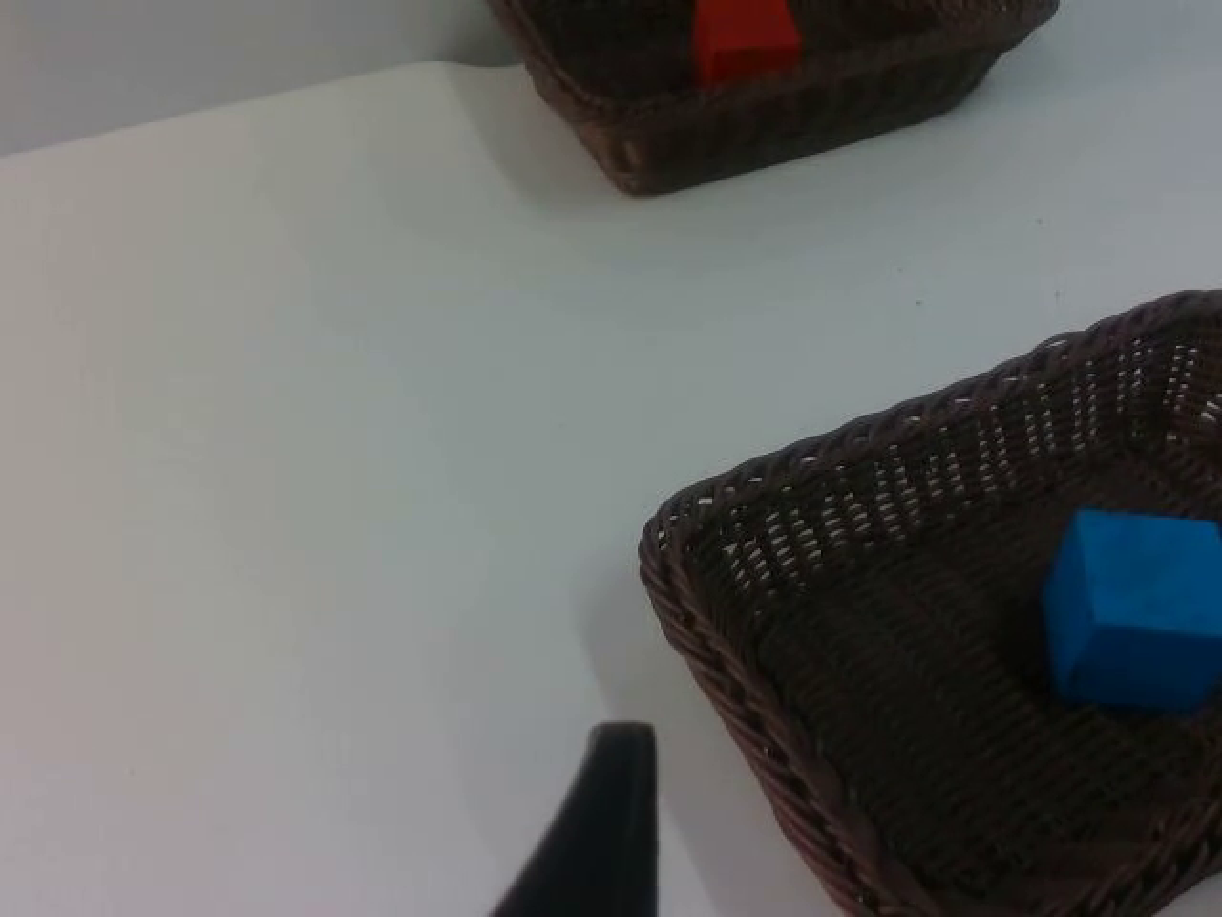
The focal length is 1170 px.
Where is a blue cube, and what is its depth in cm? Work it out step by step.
Pixel: (1137, 608)
Edge pixels: (1131, 514), (1131, 705)
Size in the image = 705 - 514 = 191 px
Actual size ≈ 6.9 cm
Depth = focal length × actual size / size in the image = 1170 × 6.9 / 191 = 42.3 cm
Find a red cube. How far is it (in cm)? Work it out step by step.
Pixel: (743, 39)
Edge pixels: (692, 45), (800, 45)
Size in the image = 800 - 692 = 108 px
Actual size ≈ 6.1 cm
Depth = focal length × actual size / size in the image = 1170 × 6.1 / 108 = 66.1 cm
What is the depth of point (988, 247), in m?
0.617
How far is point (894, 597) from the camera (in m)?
0.461
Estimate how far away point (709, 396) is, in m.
0.552
